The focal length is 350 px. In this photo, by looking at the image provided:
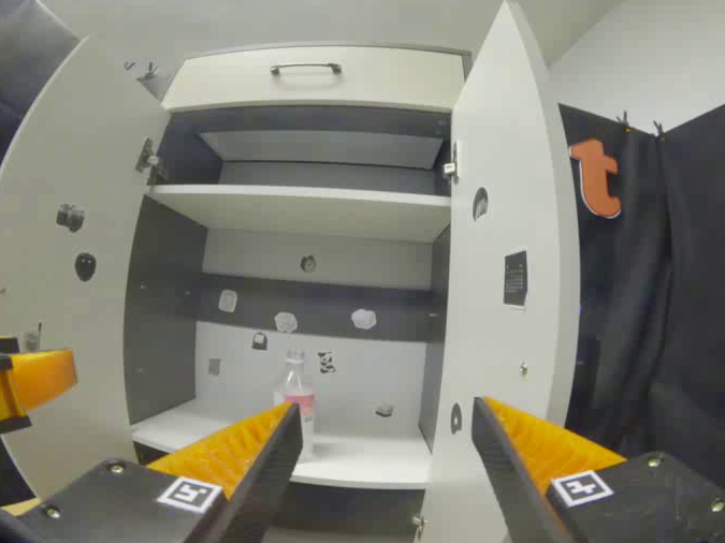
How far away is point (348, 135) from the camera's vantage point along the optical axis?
577 millimetres

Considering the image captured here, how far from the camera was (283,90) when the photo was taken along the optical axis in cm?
47.5

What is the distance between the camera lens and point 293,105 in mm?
482

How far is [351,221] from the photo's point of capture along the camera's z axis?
0.582 meters

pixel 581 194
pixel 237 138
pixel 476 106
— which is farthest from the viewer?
pixel 581 194

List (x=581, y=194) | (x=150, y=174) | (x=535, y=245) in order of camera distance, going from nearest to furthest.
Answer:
(x=535, y=245)
(x=150, y=174)
(x=581, y=194)

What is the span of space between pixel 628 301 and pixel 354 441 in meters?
0.804

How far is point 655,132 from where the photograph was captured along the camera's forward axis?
0.773 m

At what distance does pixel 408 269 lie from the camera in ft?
2.289

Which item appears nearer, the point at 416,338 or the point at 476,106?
the point at 476,106

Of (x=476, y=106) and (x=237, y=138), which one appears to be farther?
(x=237, y=138)

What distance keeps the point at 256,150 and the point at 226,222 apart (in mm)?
184

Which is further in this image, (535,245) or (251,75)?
(251,75)

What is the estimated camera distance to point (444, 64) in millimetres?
481

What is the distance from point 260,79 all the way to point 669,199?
1116mm

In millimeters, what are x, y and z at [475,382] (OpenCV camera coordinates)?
(110, 126, 311)

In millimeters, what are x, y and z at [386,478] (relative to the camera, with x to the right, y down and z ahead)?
(30, 347, 422)

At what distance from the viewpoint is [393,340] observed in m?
0.685

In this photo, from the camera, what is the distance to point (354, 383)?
67.7cm

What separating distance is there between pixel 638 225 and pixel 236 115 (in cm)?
103.2

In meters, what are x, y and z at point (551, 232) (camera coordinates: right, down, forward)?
(0.121, -0.028, 0.194)

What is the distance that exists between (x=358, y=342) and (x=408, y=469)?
31.0 cm

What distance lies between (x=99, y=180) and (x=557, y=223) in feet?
1.658
